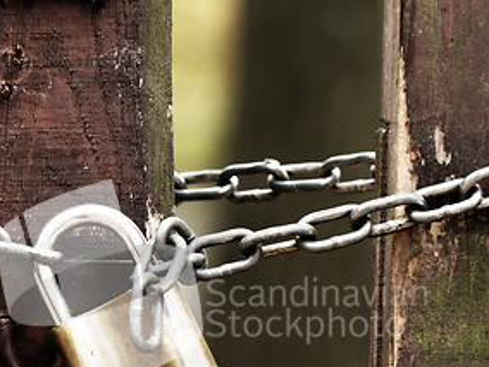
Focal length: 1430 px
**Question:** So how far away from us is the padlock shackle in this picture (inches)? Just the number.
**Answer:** 21.2

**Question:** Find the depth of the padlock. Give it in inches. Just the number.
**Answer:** 20.8

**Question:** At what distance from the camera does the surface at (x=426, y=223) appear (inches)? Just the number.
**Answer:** 22.2

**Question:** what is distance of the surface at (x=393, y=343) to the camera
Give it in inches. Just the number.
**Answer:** 22.6

